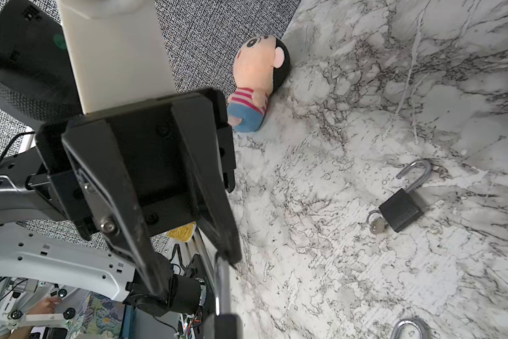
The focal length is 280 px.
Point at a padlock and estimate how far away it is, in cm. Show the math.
Position in the image: (400, 211)
Edges: (390, 227), (428, 161)
Size in pixels = √((428 - 390)² + (227 - 161)²) = 76 px
Physical size ≈ 6.9 cm
Depth = focal length × physical size / size in pixels = 280 × 6.9 / 76 = 25.4 cm
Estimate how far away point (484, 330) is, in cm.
19.8
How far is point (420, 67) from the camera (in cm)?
31.0
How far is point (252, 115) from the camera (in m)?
0.542
